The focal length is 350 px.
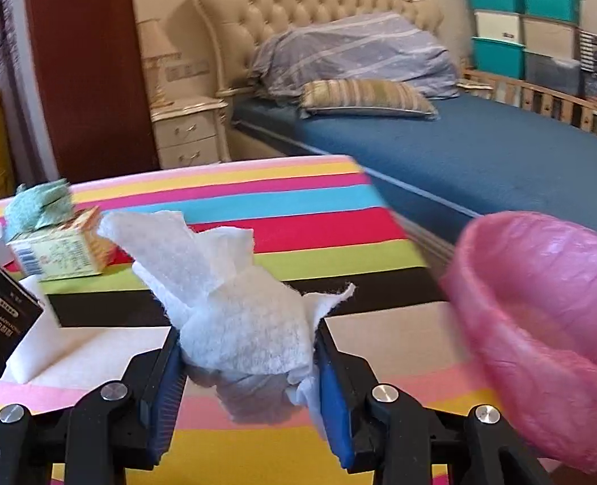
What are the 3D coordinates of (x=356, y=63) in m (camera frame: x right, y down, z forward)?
(0.334, -0.935, 1.660)

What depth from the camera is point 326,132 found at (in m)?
1.238

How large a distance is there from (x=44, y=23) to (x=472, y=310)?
948mm

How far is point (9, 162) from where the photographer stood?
4.214 ft

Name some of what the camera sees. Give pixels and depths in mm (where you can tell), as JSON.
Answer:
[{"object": "bed", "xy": [500, 149], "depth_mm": 1008}, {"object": "white tissue", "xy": [239, 314], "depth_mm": 103}, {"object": "pink bag", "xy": [557, 337]}]

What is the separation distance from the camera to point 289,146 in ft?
4.832

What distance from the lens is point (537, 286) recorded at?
33.5cm

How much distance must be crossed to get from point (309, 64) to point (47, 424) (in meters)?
1.797

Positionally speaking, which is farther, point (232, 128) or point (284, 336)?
point (232, 128)

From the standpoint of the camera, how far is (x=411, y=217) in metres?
0.965

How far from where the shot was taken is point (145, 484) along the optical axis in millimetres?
140

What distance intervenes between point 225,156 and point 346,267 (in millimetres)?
1657

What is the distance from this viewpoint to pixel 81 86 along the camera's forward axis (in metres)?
0.659

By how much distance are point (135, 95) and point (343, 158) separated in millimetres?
559

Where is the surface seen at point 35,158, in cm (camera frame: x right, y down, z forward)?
(-135.7, -45.1, 141.6)

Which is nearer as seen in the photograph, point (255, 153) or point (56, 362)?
point (56, 362)

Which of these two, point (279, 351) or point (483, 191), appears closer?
point (279, 351)

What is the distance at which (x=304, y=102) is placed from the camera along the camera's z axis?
1.343m
